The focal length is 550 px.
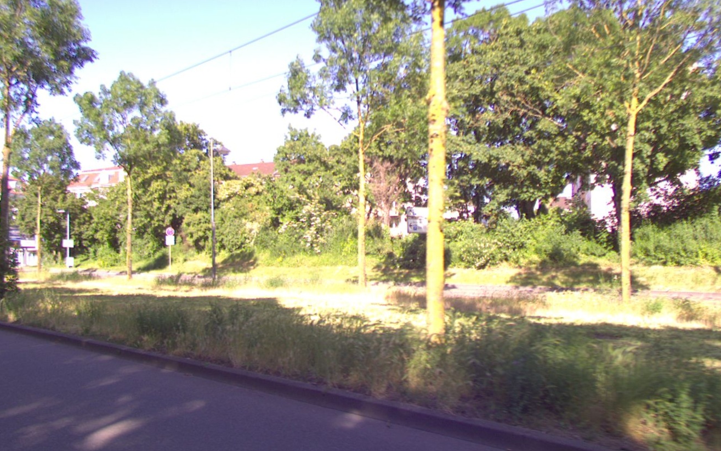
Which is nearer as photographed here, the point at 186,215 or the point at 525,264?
the point at 525,264

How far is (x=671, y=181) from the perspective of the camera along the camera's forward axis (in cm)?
2257

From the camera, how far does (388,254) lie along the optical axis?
32037mm

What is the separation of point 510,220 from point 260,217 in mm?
20991

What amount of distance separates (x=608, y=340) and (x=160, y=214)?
5041cm

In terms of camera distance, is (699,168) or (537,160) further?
(537,160)

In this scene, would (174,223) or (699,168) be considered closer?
(699,168)

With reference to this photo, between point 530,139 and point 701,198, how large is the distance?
28.6 ft

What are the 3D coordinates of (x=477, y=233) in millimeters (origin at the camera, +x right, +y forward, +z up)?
(6009, 28584, -411)

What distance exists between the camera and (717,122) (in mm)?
19702

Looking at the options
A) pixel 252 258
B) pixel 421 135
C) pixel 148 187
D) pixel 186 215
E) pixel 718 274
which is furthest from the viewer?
pixel 148 187

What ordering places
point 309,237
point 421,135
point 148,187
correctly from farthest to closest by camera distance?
point 148,187, point 309,237, point 421,135

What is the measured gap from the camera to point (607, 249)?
24.8 metres

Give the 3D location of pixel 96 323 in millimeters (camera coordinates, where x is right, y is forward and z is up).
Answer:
(-4957, 10004, -1798)

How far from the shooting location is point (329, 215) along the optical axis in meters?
36.6

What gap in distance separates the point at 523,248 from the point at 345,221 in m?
12.7

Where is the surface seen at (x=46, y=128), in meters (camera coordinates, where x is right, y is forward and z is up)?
(-19.48, 33.32, 5.84)

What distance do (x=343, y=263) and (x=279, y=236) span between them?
393 inches

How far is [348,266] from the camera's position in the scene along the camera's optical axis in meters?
32.5

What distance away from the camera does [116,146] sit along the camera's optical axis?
27.4 meters

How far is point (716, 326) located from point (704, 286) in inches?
427

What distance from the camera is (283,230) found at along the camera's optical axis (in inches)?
1424

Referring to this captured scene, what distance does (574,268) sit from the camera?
24591 mm
